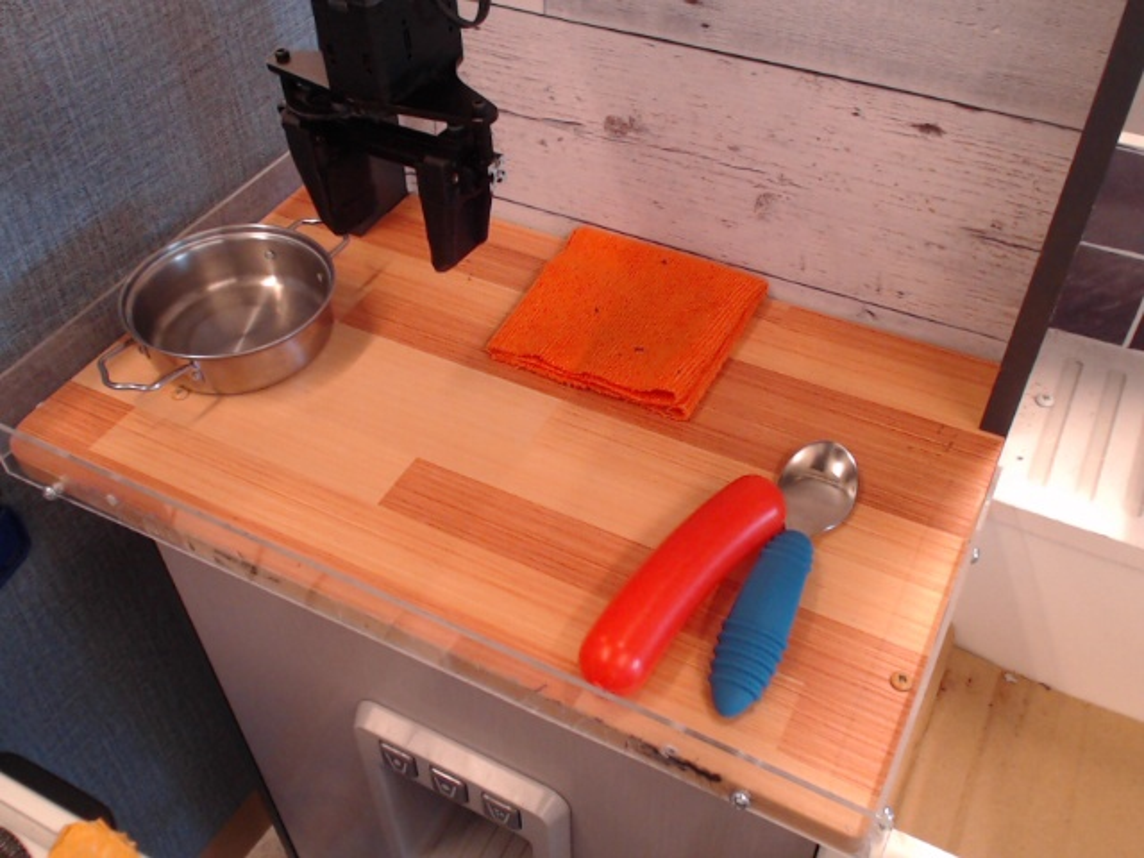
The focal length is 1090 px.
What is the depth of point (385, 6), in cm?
36.1
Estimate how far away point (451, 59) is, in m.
0.402
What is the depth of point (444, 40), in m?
0.394
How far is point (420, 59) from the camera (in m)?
0.387
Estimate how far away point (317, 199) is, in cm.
43.2
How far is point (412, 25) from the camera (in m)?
0.376
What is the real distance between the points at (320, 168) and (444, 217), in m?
0.060
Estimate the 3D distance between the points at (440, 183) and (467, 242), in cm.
4.0
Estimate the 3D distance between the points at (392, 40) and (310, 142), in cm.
6.0
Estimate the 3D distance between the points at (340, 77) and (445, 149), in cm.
4.5
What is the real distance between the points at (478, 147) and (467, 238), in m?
0.048
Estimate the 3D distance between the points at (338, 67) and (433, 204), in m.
0.057
